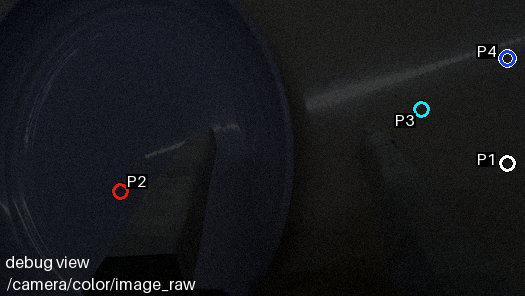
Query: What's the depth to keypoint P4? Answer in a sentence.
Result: The distance from the camera to keypoint P4 comes out to 4.9 in.
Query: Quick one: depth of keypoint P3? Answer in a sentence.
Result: Along the camera's viewing axis, keypoint P3 is 5.2 in out.
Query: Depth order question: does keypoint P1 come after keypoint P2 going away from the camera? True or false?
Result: False
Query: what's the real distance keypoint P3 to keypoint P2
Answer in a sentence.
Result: The 3D distance between keypoint P3 and keypoint P2 comes to 6.0 in.
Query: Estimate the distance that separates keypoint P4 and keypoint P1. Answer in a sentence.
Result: Keypoint P4 and keypoint P1 sit about 1.6 in from each other.
